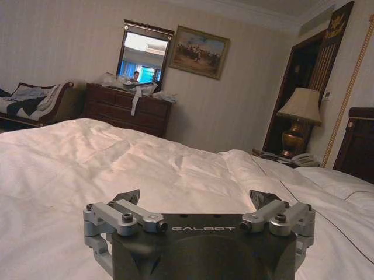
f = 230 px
Prompt: the depth at the white sheet near x=146, y=169?
A: 0.50 m B: 3.27 m C: 1.75 m D: 0.93 m
Response: D: 0.93 m

Prompt: What distance is the point at x=363, y=214 from the camera at?
A: 1.38 m B: 0.80 m C: 2.40 m D: 0.46 m
Response: B: 0.80 m

Prompt: i need the depth for the point at x=132, y=158
A: 0.38 m B: 0.63 m C: 1.06 m
Response: C: 1.06 m

